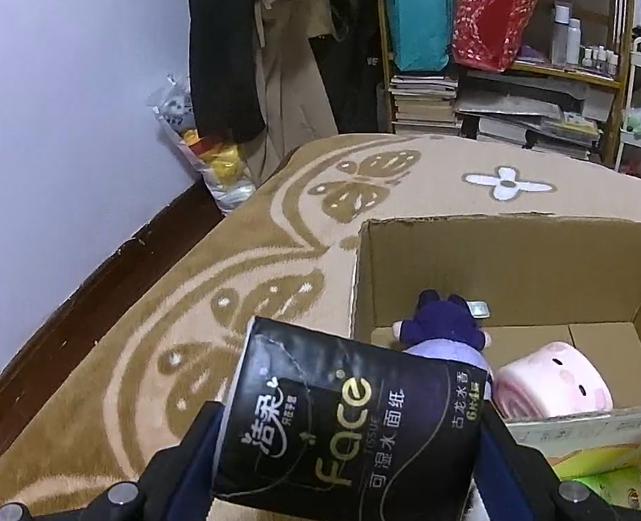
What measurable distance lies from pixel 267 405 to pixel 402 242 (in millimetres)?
199

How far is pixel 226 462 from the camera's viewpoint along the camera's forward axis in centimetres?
8.9

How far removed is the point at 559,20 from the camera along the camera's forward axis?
88.8 cm

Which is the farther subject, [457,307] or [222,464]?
[457,307]

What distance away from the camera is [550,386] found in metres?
0.220

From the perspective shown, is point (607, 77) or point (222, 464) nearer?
point (222, 464)

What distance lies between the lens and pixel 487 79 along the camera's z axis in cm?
108.4

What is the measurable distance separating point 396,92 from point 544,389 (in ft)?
3.541

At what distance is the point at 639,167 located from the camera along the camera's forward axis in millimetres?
1051

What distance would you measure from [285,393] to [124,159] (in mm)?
1195

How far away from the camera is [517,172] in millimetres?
512

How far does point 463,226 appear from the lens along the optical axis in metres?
0.262

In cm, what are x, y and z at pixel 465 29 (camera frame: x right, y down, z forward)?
(35.5, -59.9, 92.0)

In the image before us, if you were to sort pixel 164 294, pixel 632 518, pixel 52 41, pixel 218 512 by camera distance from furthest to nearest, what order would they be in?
pixel 52 41 > pixel 164 294 > pixel 218 512 > pixel 632 518

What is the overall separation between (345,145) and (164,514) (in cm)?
64.9

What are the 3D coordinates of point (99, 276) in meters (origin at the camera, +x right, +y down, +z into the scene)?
(-0.642, 0.033, 1.110)

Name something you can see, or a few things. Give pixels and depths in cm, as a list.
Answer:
- pink rolled plush (552, 389): 21.7 cm
- beige flowered carpet (231, 235): 50.2 cm
- open cardboard box (518, 263): 27.5 cm
- cluttered shelf (511, 44): 90.1 cm
- purple plush (443, 328): 26.9 cm

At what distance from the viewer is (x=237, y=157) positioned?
3.954ft
